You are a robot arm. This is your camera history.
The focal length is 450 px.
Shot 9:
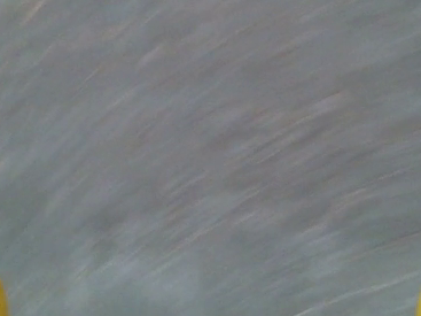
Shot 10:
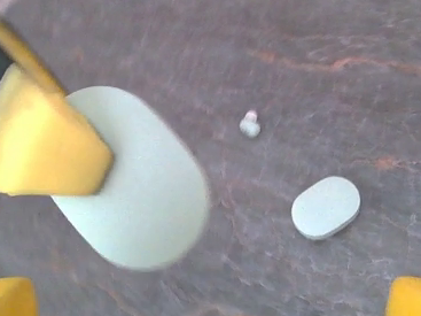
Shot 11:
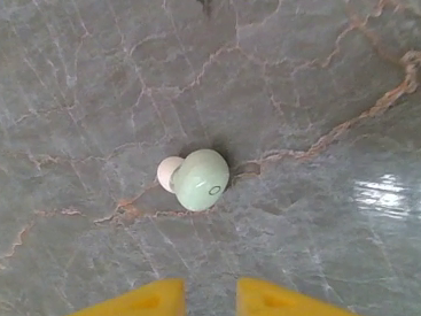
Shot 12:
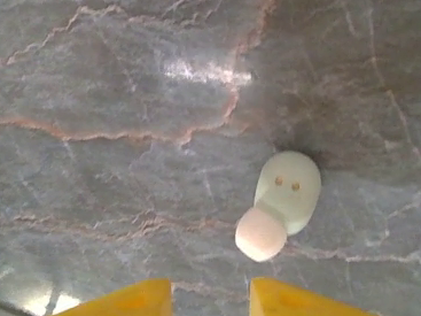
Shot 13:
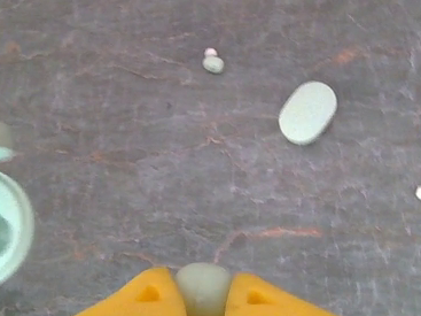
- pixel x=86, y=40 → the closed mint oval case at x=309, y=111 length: 26.6 cm
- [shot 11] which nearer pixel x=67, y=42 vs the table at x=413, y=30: The table at x=413, y=30
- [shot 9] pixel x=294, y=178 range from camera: 27.3 cm
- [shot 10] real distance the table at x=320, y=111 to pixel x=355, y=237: 12.4 cm
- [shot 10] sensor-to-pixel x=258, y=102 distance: 45.4 cm
